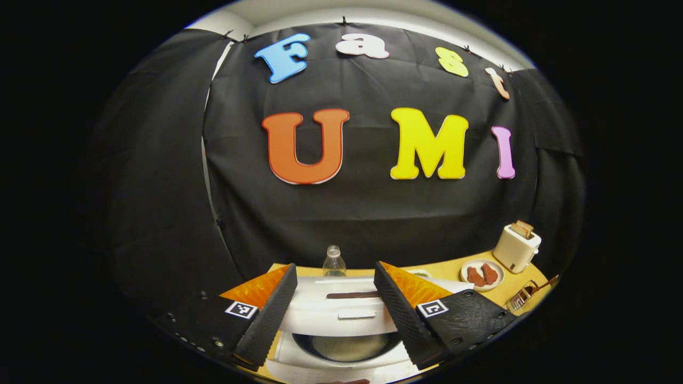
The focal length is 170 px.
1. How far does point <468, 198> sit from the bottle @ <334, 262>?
About 63.6cm
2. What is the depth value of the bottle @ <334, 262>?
About 36.6cm
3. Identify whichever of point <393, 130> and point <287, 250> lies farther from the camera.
Point <287, 250>
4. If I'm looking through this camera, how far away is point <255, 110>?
About 51.4cm
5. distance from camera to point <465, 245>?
About 65.9cm
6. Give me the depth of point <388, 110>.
About 51.4cm
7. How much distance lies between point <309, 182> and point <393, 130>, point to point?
About 35.9cm
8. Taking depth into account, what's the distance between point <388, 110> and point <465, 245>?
About 79.8cm
